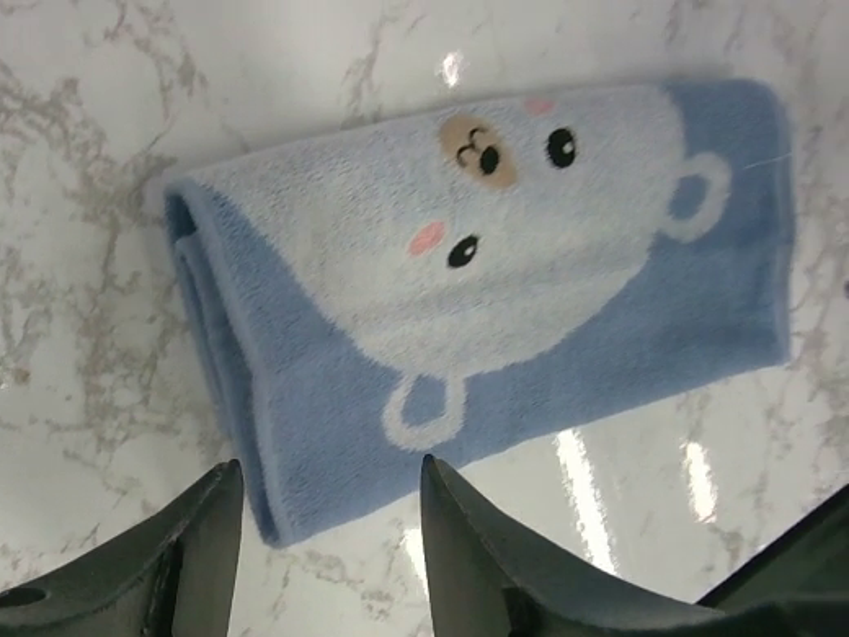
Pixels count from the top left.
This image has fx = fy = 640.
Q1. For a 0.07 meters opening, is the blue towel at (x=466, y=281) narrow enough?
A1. no

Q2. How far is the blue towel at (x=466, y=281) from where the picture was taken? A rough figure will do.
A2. 24 centimeters

